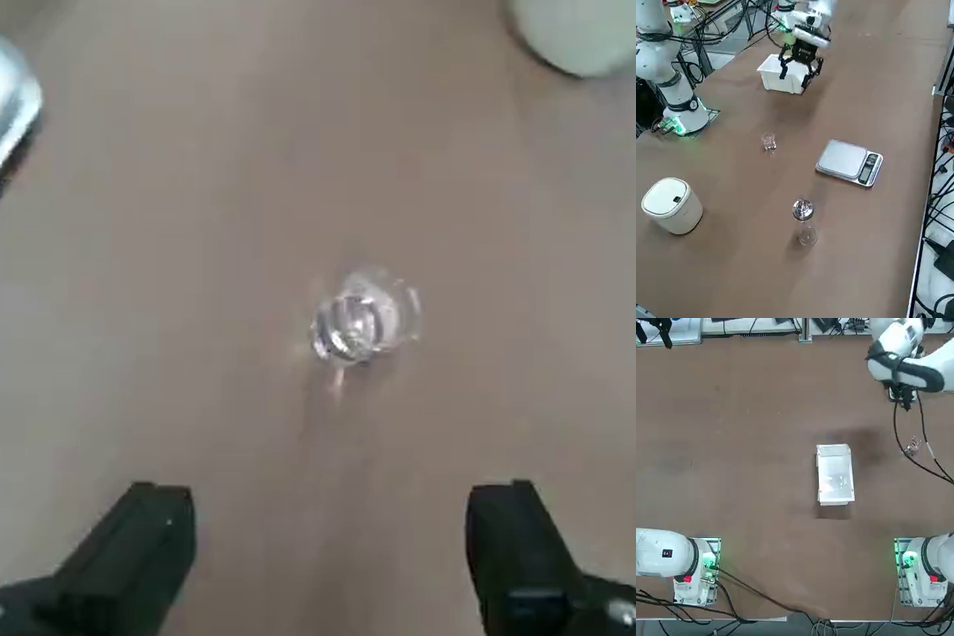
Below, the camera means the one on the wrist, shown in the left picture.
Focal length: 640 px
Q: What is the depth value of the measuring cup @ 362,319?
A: roughly 42.2 cm
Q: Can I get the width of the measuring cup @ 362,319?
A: roughly 5.3 cm
